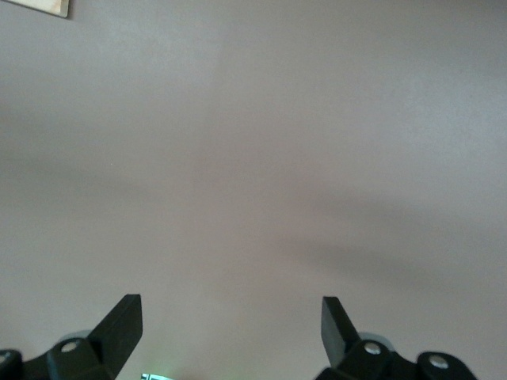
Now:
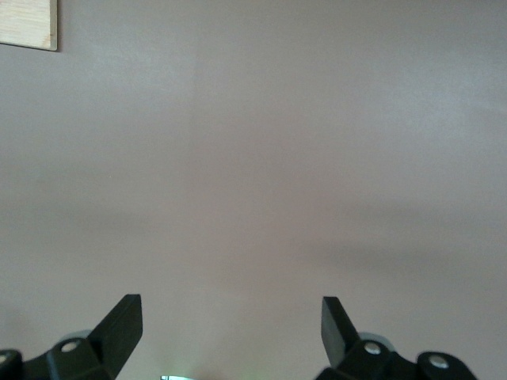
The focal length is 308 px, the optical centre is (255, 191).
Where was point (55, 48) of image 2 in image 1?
[65, 15]
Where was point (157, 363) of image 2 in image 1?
[140, 361]
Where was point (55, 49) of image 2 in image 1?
[65, 16]
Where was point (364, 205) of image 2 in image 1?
[376, 226]
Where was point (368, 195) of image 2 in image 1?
[382, 217]
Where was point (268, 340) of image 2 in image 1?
[257, 349]
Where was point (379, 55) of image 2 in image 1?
[417, 71]
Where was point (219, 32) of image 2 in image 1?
[250, 23]
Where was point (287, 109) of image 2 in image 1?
[312, 116]
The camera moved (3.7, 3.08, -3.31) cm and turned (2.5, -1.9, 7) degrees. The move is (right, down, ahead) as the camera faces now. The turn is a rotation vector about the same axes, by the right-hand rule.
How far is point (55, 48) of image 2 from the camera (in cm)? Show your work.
Same point in image 1: (65, 15)
Lens distortion: small
With the camera's turn undone = (65, 15) rotated by (-2.5, 1.9, -7) degrees = (64, 58)
Parallax in y = 58 - 48 = 10 px
Pixels from centre = 58 - 191 = -133 px
Depth = (focal length × move down - pixels from centre × move ahead) / parallax = (308 × 3.08 - (-133) × (-3.31)) / 10 = (948.64 - 440.23) / 10 = 508.41 / 10 = 50.8 cm
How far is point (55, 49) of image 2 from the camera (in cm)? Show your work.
Same point in image 1: (65, 16)
Lens distortion: small
With the camera's turn undone = (65, 16) rotated by (-2.5, 1.9, -7) degrees = (65, 59)
Parallax in x = 65 - 55 = 10 px
Pixels from centre = 65 - 255 = -190 px
Depth = (focal length × move right - pixels from centre × move ahead) / parallax = (308 × 3.7 - (-190) × (-3.31)) / 10 = (1139.6 - 628.9) / 10 = 510.7 / 10 = 51.1 cm
